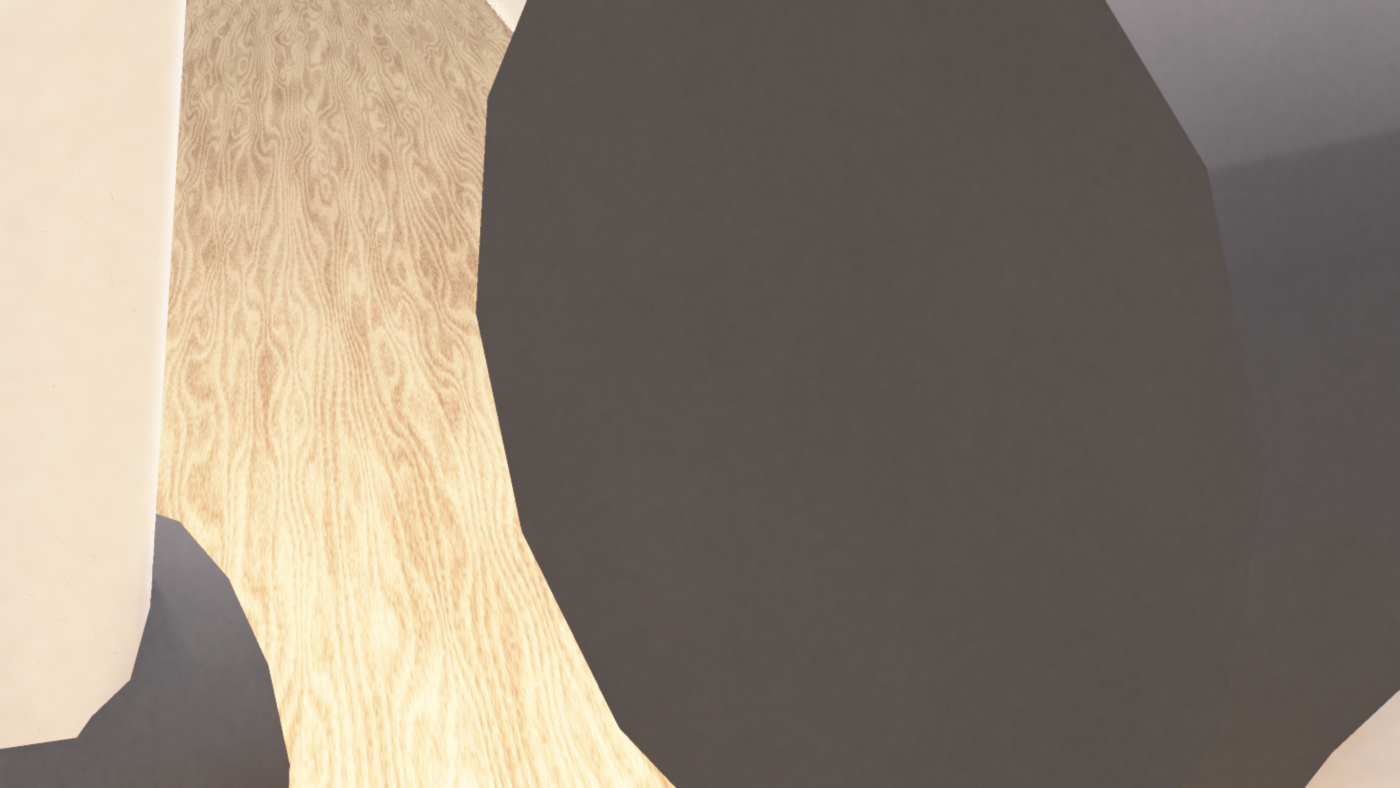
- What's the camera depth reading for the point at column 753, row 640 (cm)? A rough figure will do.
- 24 cm.
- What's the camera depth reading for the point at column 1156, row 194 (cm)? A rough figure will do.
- 19 cm.
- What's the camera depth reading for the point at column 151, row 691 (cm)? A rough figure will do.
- 56 cm.
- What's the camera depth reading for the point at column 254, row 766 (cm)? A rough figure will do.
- 58 cm.
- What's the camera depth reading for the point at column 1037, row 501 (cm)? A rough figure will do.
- 21 cm.
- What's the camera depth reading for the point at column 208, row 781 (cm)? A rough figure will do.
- 57 cm.
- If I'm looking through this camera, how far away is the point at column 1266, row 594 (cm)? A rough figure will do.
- 20 cm.
